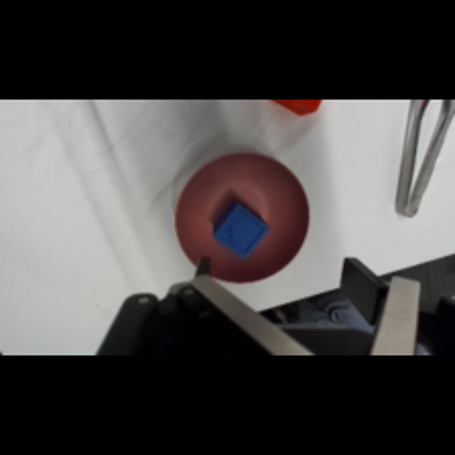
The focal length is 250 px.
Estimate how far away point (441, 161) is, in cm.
37.1
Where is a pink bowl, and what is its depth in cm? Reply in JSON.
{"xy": [196, 202], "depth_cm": 34.7}
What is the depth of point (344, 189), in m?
0.38
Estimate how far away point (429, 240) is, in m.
0.41
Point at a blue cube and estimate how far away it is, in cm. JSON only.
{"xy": [240, 228], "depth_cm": 33.0}
